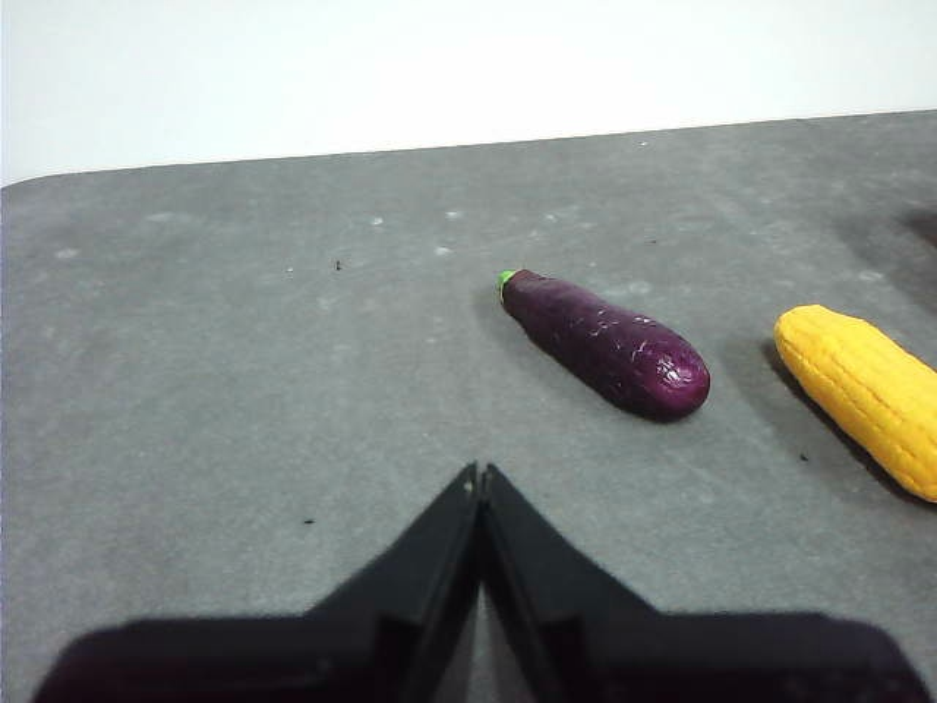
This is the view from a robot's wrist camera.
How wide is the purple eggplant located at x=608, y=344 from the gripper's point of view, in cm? About 4.2 centimeters.
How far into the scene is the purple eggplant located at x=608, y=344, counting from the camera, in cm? About 32.5 centimeters from the camera.
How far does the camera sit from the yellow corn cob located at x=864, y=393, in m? Its depth is about 0.287 meters.
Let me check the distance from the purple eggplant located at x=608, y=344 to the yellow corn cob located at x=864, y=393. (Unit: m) Estimated: 0.111 meters.
